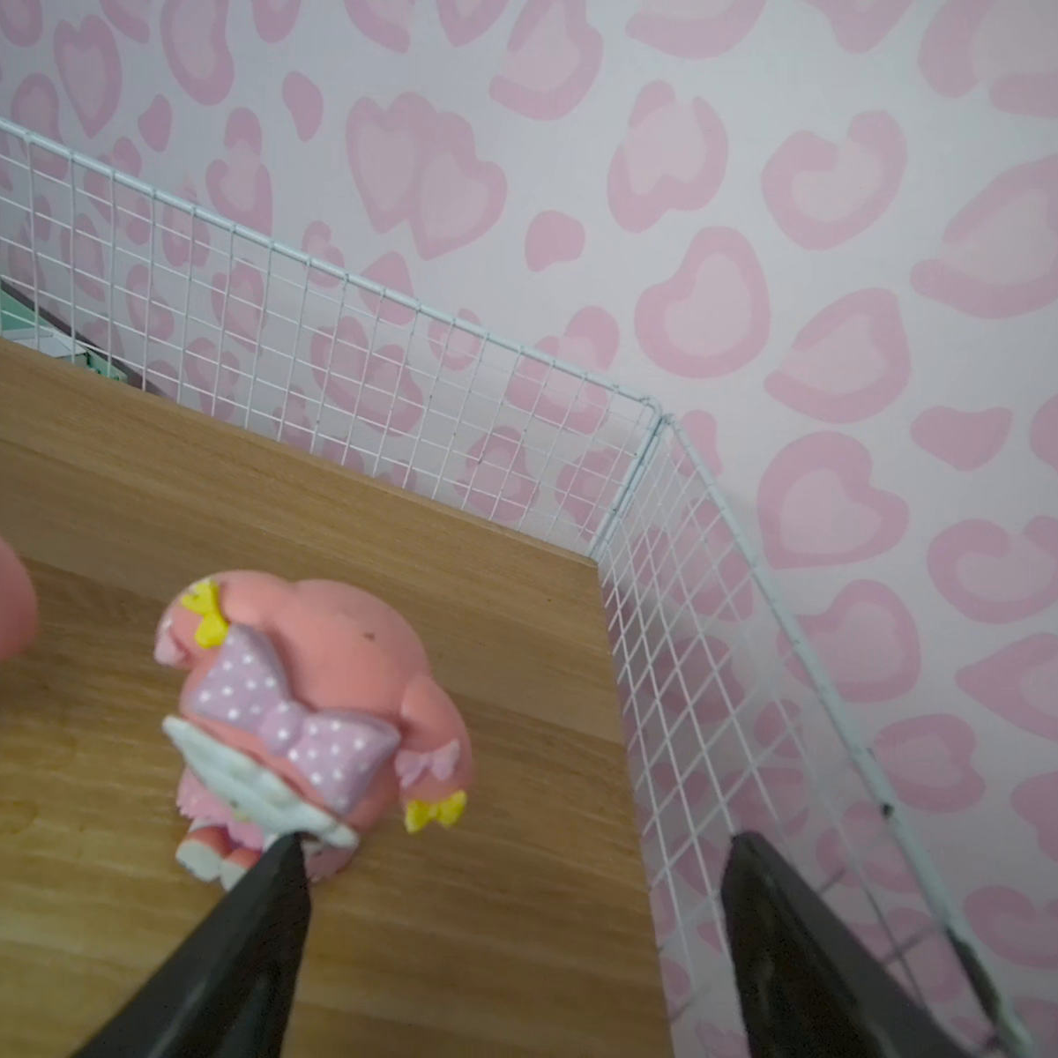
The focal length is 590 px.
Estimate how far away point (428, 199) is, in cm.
37.2
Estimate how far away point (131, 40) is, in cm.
42.7
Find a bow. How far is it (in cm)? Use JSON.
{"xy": [200, 600], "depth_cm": 10.3}
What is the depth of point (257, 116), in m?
0.405
